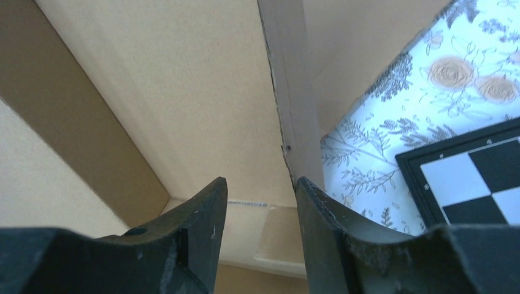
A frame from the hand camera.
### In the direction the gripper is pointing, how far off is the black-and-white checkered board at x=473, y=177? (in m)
About 0.034 m.

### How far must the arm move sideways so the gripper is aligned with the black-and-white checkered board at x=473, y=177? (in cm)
Roughly 16.6 cm right for the black-and-white checkered board at x=473, y=177.

